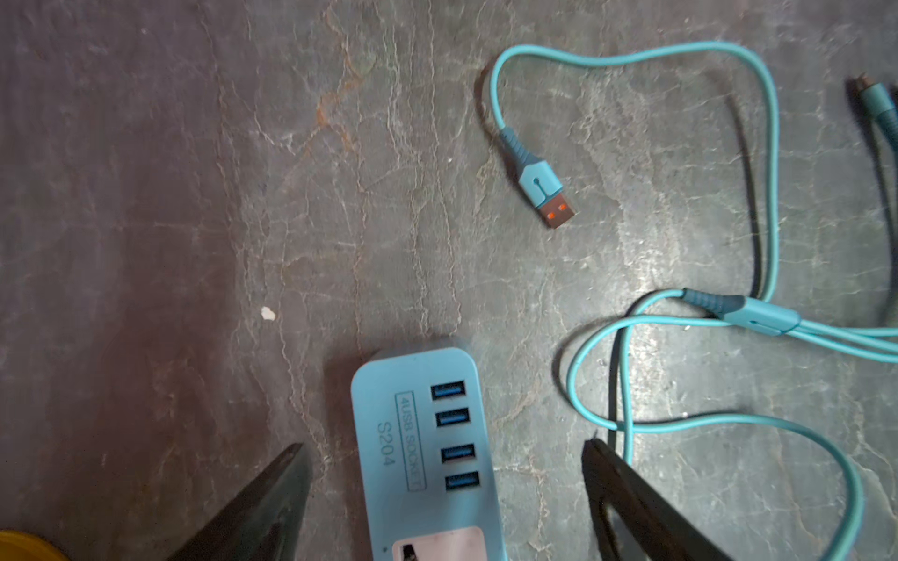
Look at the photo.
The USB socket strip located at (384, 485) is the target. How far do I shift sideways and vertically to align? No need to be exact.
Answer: 2 centimetres to the left; 3 centimetres down
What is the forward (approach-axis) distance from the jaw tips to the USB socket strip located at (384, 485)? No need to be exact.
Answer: 1 centimetre
